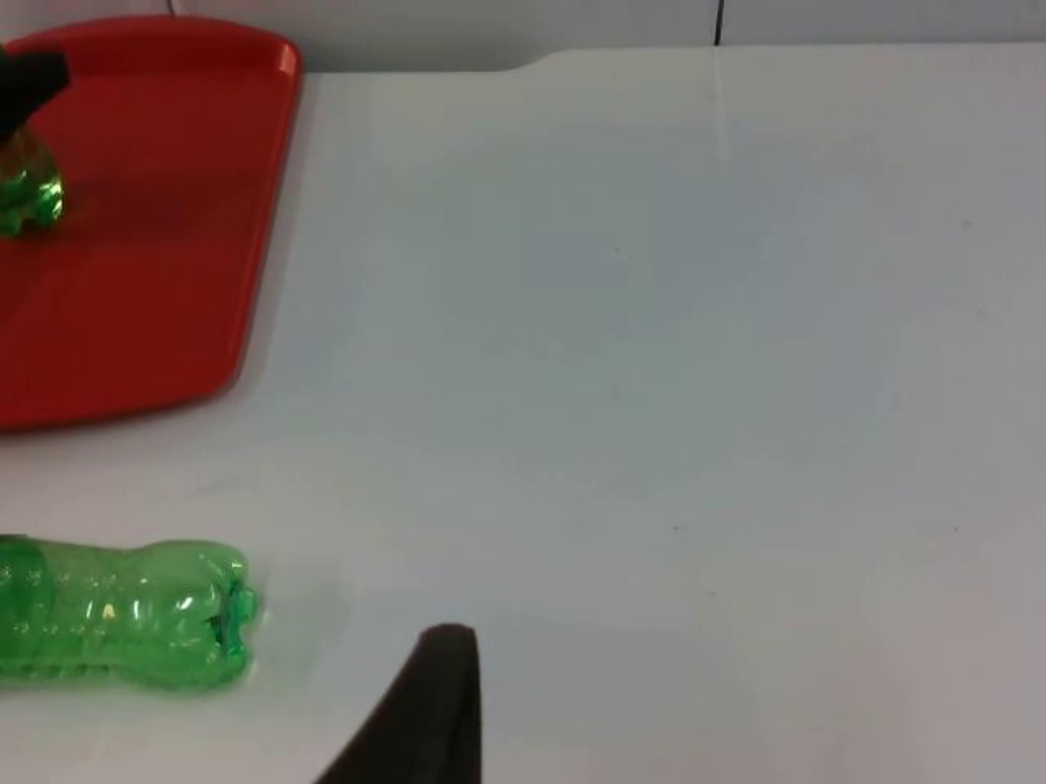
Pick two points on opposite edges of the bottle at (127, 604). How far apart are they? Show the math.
Actual span ≈ 5.2 cm
Opposite edges: (126, 678), (129, 549)
Span in the image = √((129 − 126)² + (678 − 549)²) = 129 px
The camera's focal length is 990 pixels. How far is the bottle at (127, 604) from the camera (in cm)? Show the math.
Depth = focal length × actual span / span in the image = 990 × 5.2 / 129 = 39.9 cm
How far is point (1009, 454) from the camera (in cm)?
47.7
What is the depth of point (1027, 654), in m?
0.411
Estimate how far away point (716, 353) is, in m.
0.528
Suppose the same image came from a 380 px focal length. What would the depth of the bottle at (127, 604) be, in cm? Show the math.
Depth = focal length × actual span / span in the image = 380 × 5.2 / 129 = 15.3 cm
